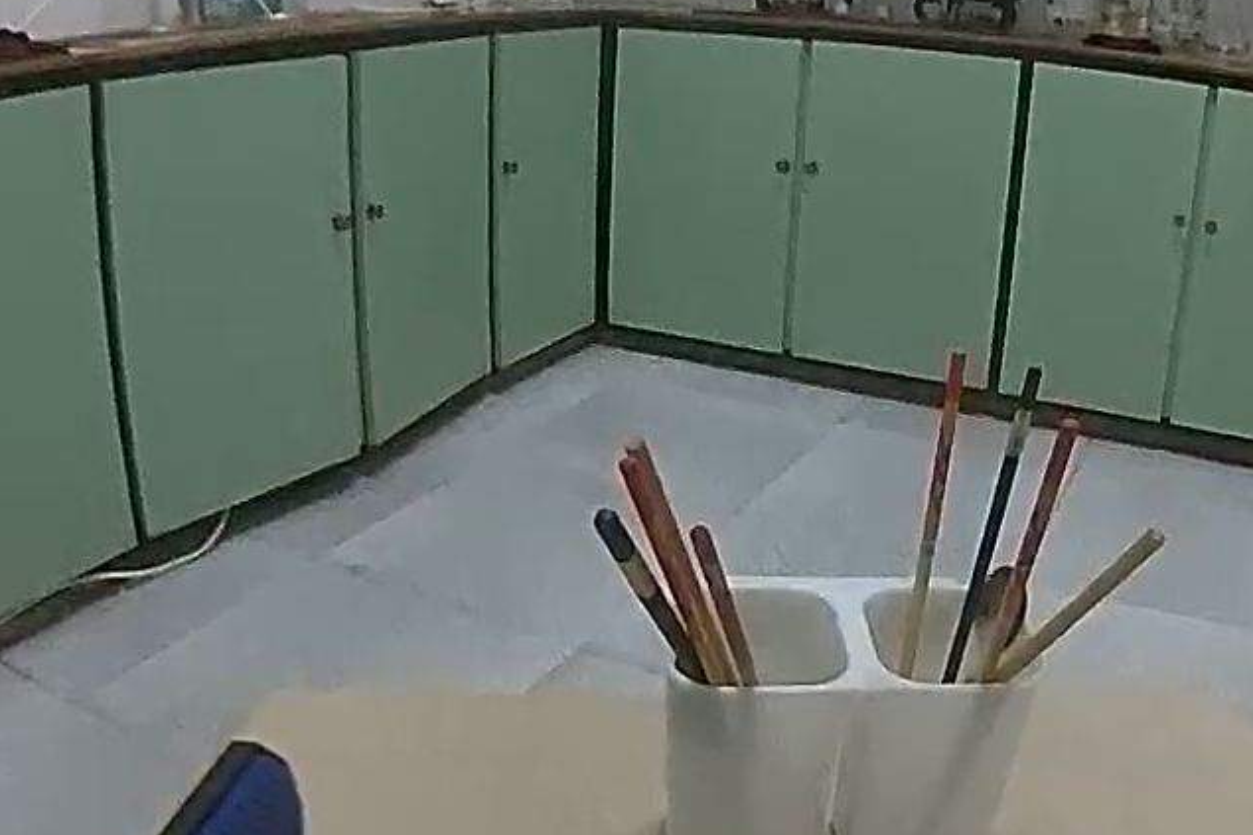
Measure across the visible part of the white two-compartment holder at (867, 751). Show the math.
True size ≈ 14.1 cm
Edge pixels: (667, 737), (1021, 737)
Size in pixels = 1021 - 667 = 354 px
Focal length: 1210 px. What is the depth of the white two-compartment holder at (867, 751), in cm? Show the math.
Distance from the camera = focal length × true size / size in pixels = 1210 × 14.1 / 354 = 48.2 cm
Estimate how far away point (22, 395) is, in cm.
137.5
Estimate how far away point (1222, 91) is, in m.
2.113
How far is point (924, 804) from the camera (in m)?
0.475
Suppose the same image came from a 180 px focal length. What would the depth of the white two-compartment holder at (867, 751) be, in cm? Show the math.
Distance from the camera = focal length × true size / size in pixels = 180 × 14.1 / 354 = 7.2 cm
